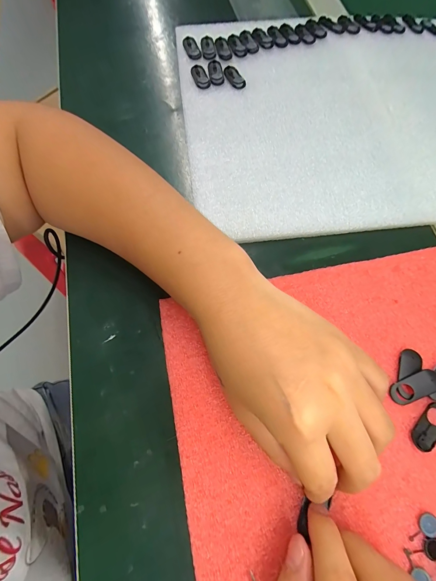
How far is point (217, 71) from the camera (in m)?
0.267
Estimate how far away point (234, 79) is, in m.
0.264
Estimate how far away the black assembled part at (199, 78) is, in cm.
26.5
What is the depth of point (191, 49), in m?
0.276
